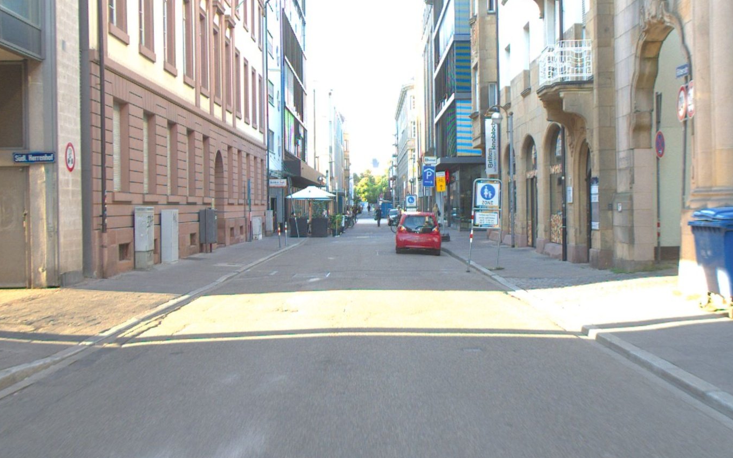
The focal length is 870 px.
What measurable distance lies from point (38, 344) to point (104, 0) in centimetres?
1105

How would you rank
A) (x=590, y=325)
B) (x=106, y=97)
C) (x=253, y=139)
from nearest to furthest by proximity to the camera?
(x=590, y=325), (x=106, y=97), (x=253, y=139)

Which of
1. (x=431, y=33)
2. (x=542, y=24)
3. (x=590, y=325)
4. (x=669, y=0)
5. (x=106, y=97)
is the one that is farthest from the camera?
(x=431, y=33)

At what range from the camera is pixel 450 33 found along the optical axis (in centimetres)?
5498

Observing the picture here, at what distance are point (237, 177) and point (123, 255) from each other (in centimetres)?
1760

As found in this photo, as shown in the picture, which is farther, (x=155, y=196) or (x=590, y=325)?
(x=155, y=196)

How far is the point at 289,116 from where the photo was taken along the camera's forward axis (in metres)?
61.9

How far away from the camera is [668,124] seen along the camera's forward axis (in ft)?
65.4

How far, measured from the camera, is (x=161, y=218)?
24924mm

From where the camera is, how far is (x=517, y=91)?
3107 centimetres

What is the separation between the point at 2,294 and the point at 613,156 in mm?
13197

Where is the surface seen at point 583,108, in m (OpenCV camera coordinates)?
(5.12, -2.71, 20.40)

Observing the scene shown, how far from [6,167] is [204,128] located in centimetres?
1463

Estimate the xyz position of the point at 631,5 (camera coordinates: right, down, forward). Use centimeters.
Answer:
(576, -463, 1874)

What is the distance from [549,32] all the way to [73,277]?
15.2m

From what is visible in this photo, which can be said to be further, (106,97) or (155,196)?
(155,196)

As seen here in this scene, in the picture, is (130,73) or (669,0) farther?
(130,73)

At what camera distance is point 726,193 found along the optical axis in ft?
41.8

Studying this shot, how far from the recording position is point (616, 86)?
65.1 ft

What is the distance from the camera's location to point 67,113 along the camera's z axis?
57.4 feet

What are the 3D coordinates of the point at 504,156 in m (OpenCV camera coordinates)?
(5.51, -2.75, 34.46)

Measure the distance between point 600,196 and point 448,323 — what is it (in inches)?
357

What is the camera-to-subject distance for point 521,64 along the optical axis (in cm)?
3022
